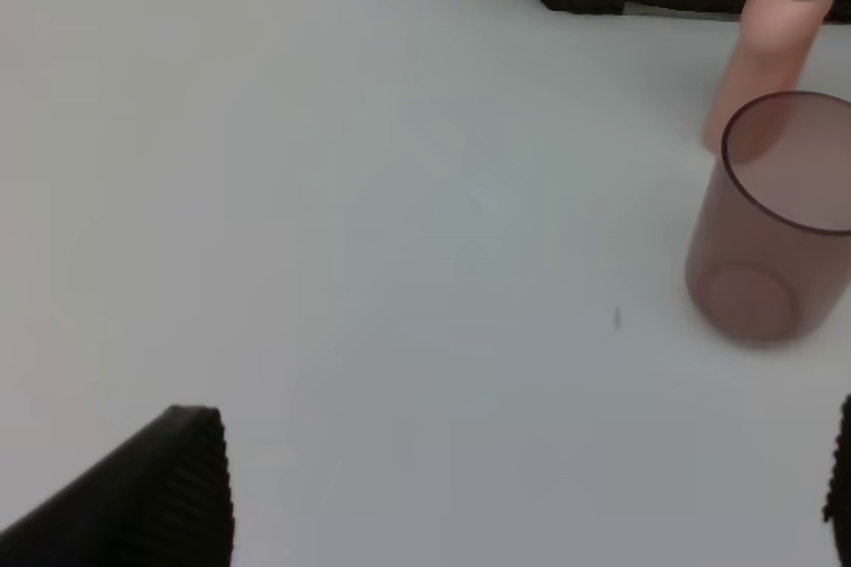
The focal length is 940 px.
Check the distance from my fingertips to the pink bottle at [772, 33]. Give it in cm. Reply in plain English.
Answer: Around 32.3 centimetres, I'd say.
